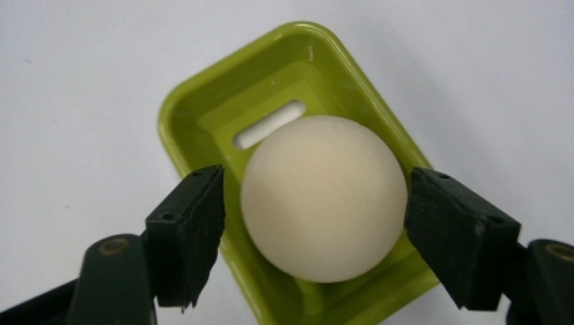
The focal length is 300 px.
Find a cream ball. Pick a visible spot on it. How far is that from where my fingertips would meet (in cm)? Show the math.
Where the fingertips would meet: pixel (309, 179), depth ≈ 11.2 cm
Cream ball: pixel (324, 198), depth ≈ 11.3 cm
Forward = object depth - fingertip depth = 11.3 - 11.2 = 0.1 cm
Right of the fingertips ≈ 0.6 cm
Down from the fingertips ≈ 0.7 cm
Total distance = sqrt(forward^2 + right^2 + down^2) = sqrt(0.1^2 + 0.6^2 + 0.7^2) = 0.9 cm
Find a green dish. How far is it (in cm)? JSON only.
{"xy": [196, 115], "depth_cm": 14.6}
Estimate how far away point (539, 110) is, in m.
0.160
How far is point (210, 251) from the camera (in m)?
0.083
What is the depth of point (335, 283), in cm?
13.5
